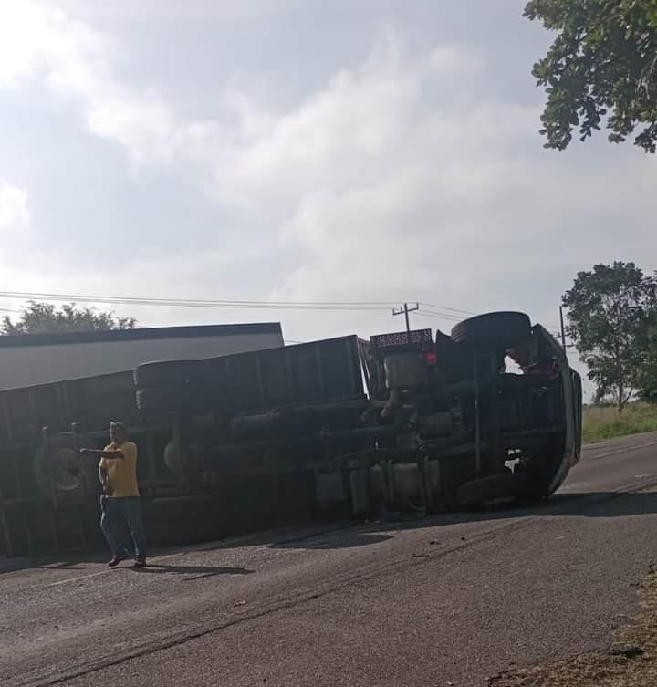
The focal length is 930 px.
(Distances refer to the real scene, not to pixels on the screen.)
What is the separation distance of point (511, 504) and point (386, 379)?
236 cm

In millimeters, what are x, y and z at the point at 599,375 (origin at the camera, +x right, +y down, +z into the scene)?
(17828, 2097, 61125)

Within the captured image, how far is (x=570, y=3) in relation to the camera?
7.10m

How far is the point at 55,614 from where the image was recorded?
7426mm

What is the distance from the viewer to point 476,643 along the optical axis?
5.37 meters

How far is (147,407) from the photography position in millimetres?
12266

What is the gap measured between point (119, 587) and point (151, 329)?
60.7ft

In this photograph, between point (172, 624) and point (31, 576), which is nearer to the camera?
point (172, 624)

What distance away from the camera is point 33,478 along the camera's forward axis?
523 inches

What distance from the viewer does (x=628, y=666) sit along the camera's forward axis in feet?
15.7

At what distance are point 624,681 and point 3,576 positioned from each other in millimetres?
8219

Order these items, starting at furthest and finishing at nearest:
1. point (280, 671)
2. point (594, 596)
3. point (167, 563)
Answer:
1. point (167, 563)
2. point (594, 596)
3. point (280, 671)

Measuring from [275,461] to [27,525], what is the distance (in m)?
3.79

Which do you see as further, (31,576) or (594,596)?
(31,576)

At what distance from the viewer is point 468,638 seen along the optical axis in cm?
550

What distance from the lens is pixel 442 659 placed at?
511cm

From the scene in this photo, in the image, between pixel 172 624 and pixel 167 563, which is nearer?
pixel 172 624

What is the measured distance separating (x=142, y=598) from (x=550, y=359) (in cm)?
663

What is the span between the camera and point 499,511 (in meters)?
11.8

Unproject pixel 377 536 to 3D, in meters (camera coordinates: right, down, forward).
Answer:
(0.53, 2.12, 10.20)

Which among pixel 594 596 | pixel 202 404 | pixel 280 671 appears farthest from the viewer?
pixel 202 404

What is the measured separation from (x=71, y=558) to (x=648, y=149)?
856 centimetres

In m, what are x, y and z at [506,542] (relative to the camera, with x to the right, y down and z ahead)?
(1.69, 1.88, 8.80)
